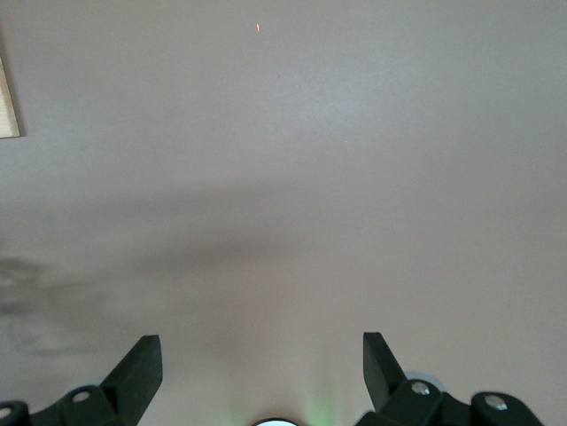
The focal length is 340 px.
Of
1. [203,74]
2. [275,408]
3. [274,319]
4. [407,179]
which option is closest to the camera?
[203,74]

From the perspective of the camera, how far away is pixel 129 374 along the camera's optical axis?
0.390 ft

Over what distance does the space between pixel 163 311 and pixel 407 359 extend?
0.485 metres

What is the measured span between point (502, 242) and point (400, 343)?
26.9 centimetres

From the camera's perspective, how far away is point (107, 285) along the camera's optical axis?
2.082 ft

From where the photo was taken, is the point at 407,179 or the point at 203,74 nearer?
the point at 203,74

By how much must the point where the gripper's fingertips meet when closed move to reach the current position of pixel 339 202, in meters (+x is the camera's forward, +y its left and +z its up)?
(0.445, -0.106, 0.080)

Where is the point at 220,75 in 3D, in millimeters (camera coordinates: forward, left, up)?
(561, 108, 227)

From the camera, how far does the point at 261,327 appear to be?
0.657 m

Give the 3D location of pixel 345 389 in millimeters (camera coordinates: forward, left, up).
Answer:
(688, -122, -352)

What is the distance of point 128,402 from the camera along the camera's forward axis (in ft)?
0.388

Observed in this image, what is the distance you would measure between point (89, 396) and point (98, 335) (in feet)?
2.144

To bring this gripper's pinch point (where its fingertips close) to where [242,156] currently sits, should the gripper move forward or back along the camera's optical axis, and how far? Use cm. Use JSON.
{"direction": "forward", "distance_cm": 42.6}

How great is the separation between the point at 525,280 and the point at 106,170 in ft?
2.602

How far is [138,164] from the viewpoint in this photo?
589 mm

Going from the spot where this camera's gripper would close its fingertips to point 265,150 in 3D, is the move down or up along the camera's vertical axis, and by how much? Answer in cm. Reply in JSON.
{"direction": "up", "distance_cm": 16.9}

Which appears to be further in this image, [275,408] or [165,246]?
[275,408]

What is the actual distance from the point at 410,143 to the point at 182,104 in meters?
0.391

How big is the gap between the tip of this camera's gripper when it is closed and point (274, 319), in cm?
51.0

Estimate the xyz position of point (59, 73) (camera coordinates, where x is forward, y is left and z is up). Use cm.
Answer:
(55.6, 37.0, 23.1)

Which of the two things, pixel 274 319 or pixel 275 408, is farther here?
pixel 275 408

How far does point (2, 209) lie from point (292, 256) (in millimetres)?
522

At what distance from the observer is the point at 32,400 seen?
684 mm

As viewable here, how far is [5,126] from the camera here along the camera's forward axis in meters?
0.559

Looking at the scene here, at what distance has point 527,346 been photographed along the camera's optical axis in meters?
0.673

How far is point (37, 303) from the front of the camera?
0.639 m

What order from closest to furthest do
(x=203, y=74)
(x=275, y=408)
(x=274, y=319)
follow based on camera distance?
(x=203, y=74) < (x=274, y=319) < (x=275, y=408)
